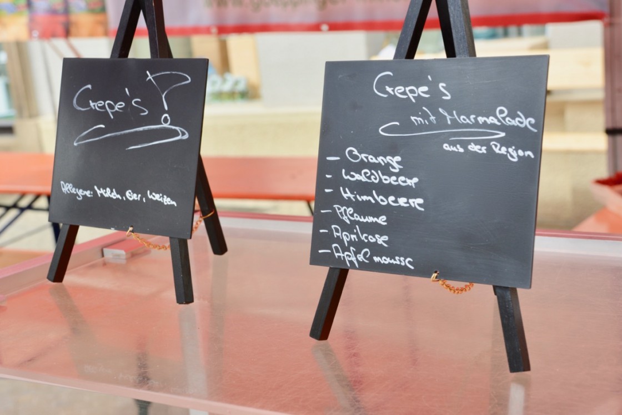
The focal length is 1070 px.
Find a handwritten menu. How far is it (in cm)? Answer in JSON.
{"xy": [431, 167], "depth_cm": 94.8}
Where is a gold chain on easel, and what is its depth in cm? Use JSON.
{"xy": [164, 246], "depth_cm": 113.0}
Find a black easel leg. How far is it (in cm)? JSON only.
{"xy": [207, 209], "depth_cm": 121.7}
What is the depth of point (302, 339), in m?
0.992
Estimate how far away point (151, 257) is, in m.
1.254
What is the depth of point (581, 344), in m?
0.945
